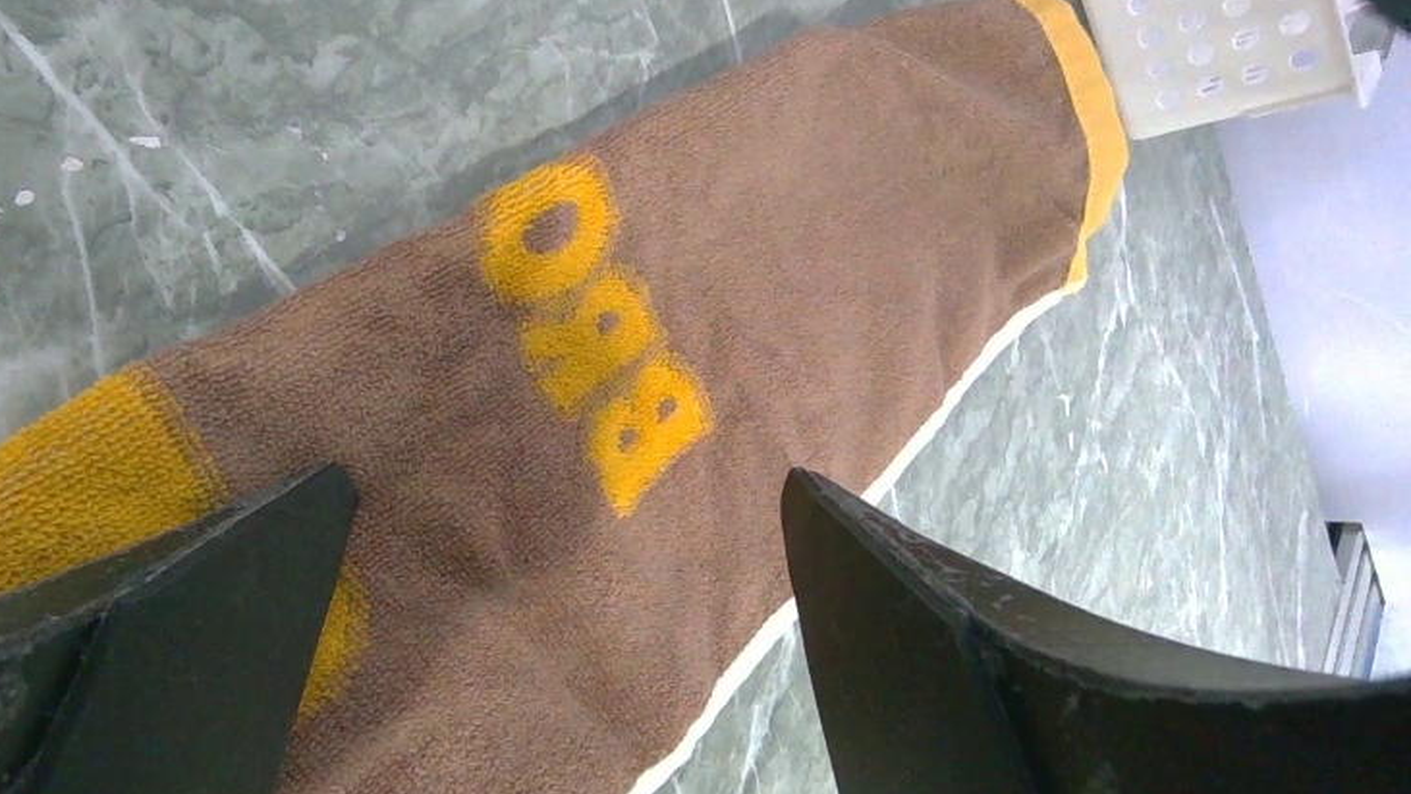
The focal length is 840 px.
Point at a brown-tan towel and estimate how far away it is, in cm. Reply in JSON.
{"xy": [697, 317], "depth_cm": 20.3}
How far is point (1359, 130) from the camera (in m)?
0.479
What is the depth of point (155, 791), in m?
0.089
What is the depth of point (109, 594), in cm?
8.7
